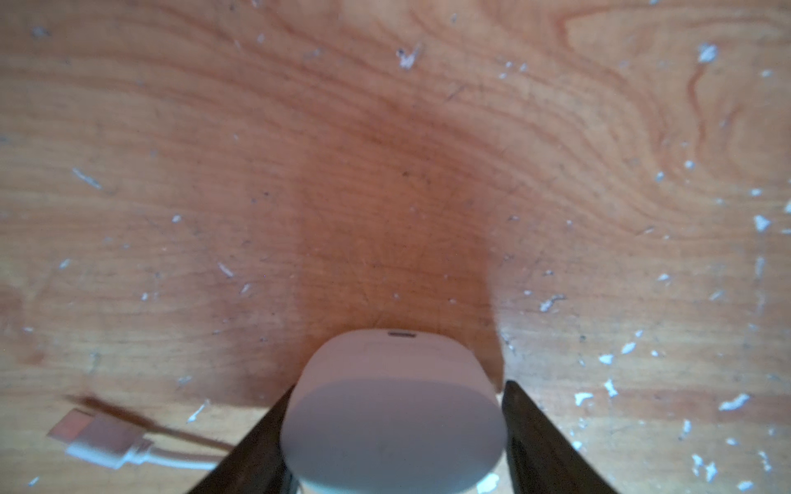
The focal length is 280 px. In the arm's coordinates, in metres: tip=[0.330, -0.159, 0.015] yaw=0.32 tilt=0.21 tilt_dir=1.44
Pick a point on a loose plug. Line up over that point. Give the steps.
Loose plug: pixel (96, 429)
Where the gripper would land: (400, 395)
Error right in the picture ≈ -0.097 m
Error up in the picture ≈ -0.005 m
Picture right, in the arm's axes = (cos(yaw), sin(yaw)) = (cos(0.32), sin(0.32)) = (0.949, 0.315)
Picture up, in the arm's axes = (-sin(yaw), cos(yaw)) = (-0.315, 0.949)
Move = error right × picture right + error up × picture up = -0.097 × (0.949, 0.315) + (-0.005) × (-0.315, 0.949) = (-0.090, -0.035) m
New position = tip + move = (0.330, -0.159) + (-0.090, -0.035) = (0.240, -0.194) m
Length of the move = √((-0.090)² + (-0.035)²) = 0.097 m
Lined up to begin with (within 0.02 m)? 0.097 ≥ 0.02, so no
